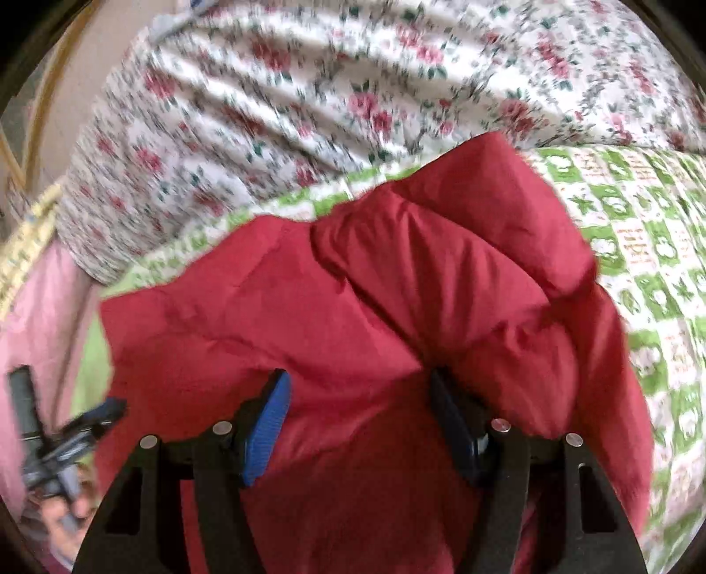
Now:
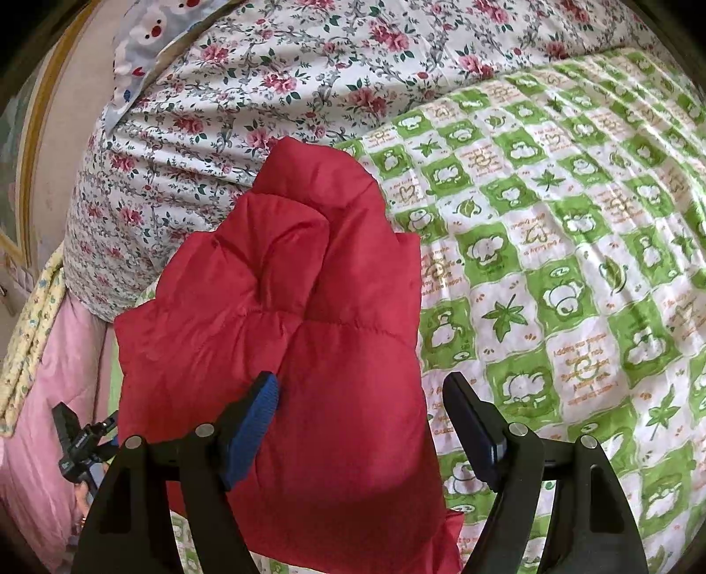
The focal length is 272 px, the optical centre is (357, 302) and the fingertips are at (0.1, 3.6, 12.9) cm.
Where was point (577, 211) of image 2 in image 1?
[702, 334]
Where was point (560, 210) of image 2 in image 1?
[693, 330]
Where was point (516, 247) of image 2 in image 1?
[667, 363]
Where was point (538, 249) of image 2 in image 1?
[679, 369]
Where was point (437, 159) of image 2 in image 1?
[595, 224]
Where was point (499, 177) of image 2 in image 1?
[648, 271]
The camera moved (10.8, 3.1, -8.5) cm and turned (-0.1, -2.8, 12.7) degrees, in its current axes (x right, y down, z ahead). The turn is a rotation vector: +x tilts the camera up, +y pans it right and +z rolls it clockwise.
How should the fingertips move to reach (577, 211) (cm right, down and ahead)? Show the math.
In image 1: (702, 334)
Lens distortion: too large to triangulate
Estimated depth ≈ 13.9 cm
Right of the camera ≈ 15.7 cm
Down from the camera ≈ -6.5 cm
Offset = (right, down, depth) - fingertips = (15.7, -6.5, 13.9) - (0.1, 3.6, 12.9) = (15.6, -10.1, 1.0) cm
Would closing now pinch that exact spot? no
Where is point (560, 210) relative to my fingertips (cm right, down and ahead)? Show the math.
In image 1: (693, 330)
Lens distortion: too large to triangulate
Estimated depth ≈ 14.7 cm
Right of the camera ≈ 14.6 cm
Down from the camera ≈ -6.6 cm
Offset = (right, down, depth) - fingertips = (14.6, -6.6, 14.7) - (0.1, 3.6, 12.9) = (14.5, -10.2, 1.8) cm
Would closing now pinch that exact spot? no
